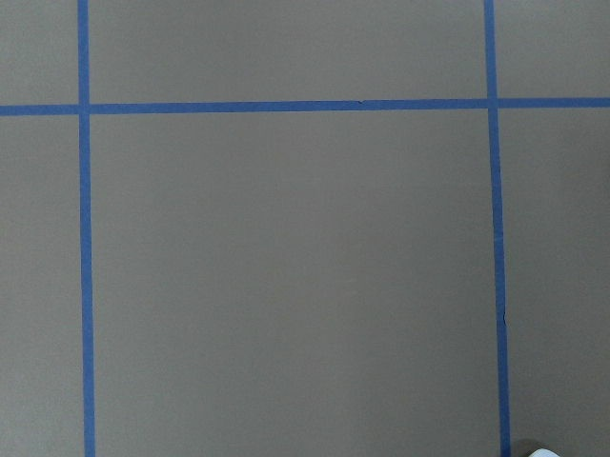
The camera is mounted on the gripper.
I want to know how far the point at [160, 153] is from the camera. Measure in centimeters.

42.8 cm.

I want to know how far the point at [31, 87] is from the camera. Measure in centimeters.

42.3 cm.

I want to know how far the point at [152, 391] is from the camera. Measure in centimeters.

42.4 cm.

I want to know how far the point at [530, 24] is from the camera. Measure in centimeters.

44.7 cm.

